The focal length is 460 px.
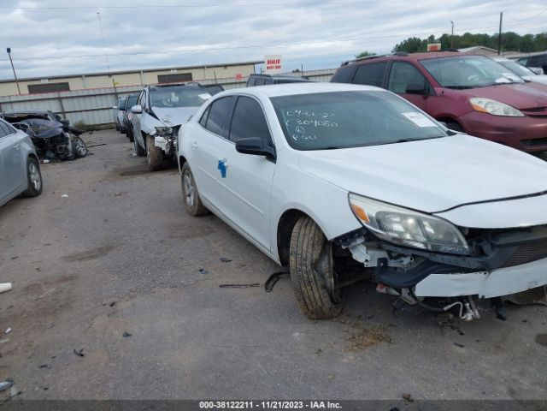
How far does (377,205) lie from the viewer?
280 centimetres

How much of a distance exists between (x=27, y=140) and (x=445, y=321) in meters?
8.20

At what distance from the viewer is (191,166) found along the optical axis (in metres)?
5.78

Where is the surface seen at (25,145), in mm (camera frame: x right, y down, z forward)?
(-4485, -1088, 8320)

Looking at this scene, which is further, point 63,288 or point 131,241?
point 131,241

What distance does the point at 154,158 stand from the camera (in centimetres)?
988

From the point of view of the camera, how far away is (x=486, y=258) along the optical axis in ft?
8.50

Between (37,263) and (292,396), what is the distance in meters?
3.65

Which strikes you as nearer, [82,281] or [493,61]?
[82,281]

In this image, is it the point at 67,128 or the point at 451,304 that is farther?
the point at 67,128

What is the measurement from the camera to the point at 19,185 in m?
7.59

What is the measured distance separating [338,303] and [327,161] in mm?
1043

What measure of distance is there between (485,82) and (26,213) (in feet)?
24.6

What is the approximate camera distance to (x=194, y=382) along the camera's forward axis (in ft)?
9.16

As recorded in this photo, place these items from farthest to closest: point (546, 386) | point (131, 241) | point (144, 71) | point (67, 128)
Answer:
1. point (144, 71)
2. point (67, 128)
3. point (131, 241)
4. point (546, 386)

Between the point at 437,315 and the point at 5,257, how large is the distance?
4.72m

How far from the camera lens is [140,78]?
1481 inches

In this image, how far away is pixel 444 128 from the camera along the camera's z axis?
4.36 m

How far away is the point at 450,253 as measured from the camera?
2.63 meters

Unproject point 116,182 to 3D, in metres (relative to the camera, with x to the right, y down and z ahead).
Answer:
(-3.18, -0.46, 9.34)

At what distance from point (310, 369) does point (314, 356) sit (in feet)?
0.44

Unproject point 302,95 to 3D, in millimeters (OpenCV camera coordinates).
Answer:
(270, -1036, 4344)

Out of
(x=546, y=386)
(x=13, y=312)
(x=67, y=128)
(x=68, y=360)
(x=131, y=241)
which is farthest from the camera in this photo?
(x=67, y=128)
